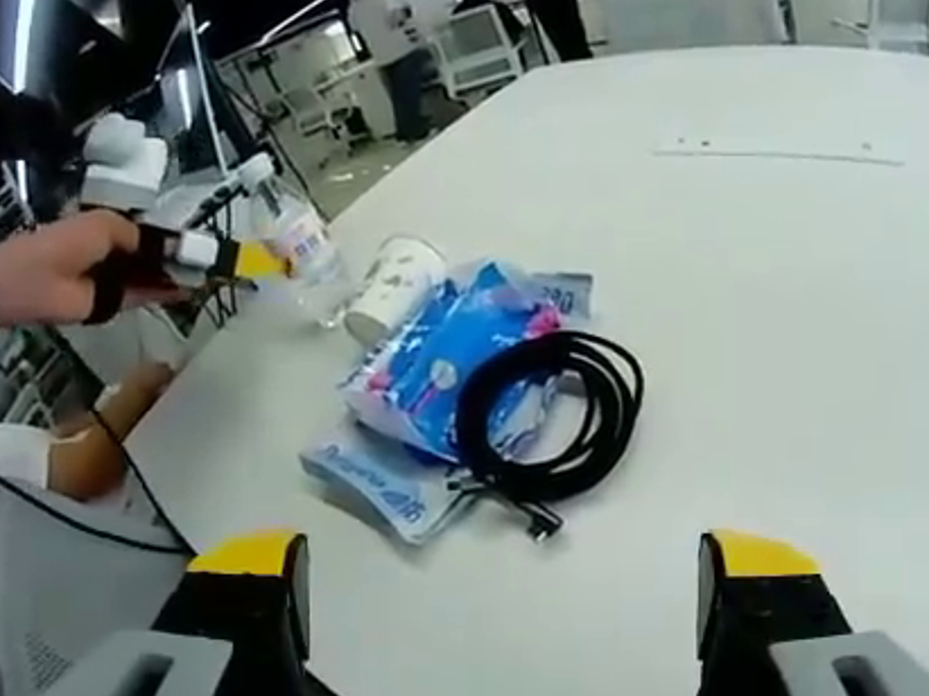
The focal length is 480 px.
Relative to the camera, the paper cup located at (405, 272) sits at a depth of 37.0 cm.
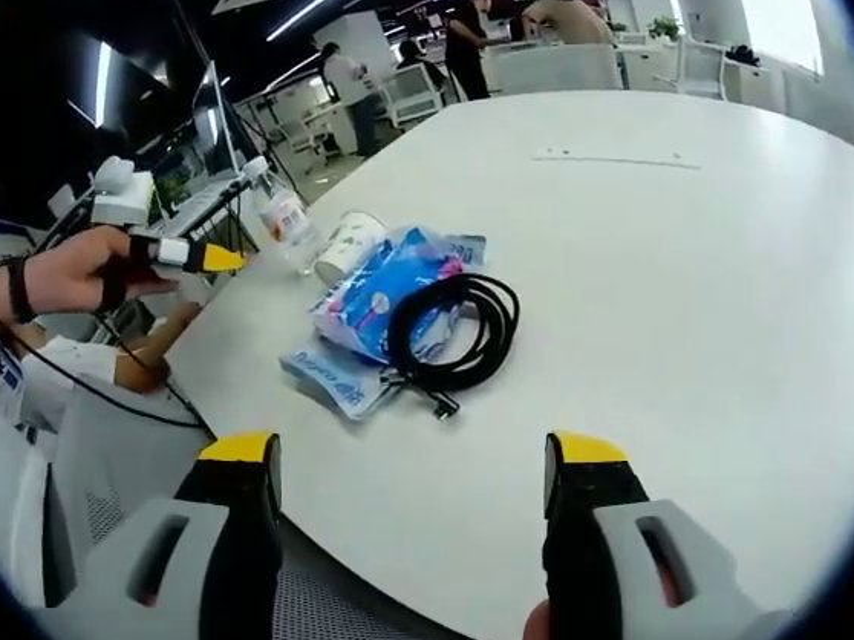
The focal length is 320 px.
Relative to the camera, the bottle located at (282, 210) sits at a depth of 38.8 cm.
